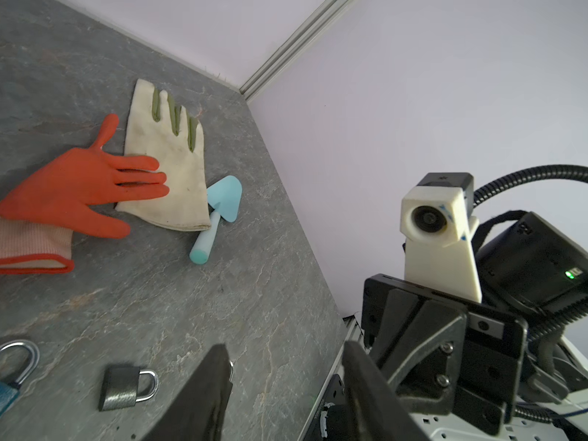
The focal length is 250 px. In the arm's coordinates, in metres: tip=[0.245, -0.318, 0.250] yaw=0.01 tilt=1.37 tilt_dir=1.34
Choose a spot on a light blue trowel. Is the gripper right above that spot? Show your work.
Light blue trowel: pixel (220, 206)
Where the gripper would land: (56, 430)
Gap right in the picture ≈ 0.082 m
Gap up in the picture ≈ 0.299 m
Picture right, in the arm's axes = (cos(yaw), sin(yaw)) = (cos(0.01), sin(0.01)) = (1.000, 0.010)
Picture up, in the arm's axes = (-sin(yaw), cos(yaw)) = (-0.010, 1.000)
Move = gap right × picture right + gap up × picture up = 0.082 × (1.000, 0.010) + 0.299 × (-0.010, 1.000) = (0.079, 0.300) m
Target = tip + move = (0.245, -0.318) + (0.079, 0.300) = (0.324, -0.018) m
Length of the move = √(0.079² + 0.300²) = 0.310 m
Lined up (within 0.02 m)? 0.310 ≥ 0.02, so no
